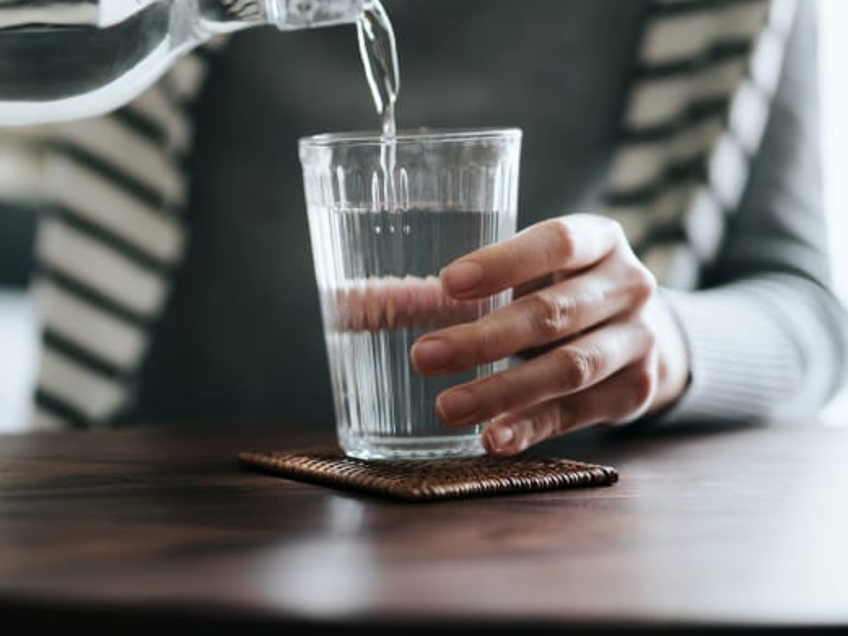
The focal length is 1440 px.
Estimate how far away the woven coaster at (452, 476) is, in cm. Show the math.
Endpoints: (241, 464), (618, 476)
Actual size ~ 16.2 cm
Size in the image = sqrt((618 - 241)**2 + (476 - 464)**2) = 377 px
Distance from the camera = focal length * actual size / size in the image = 1440 * 16.2 / 377 = 61.9 cm
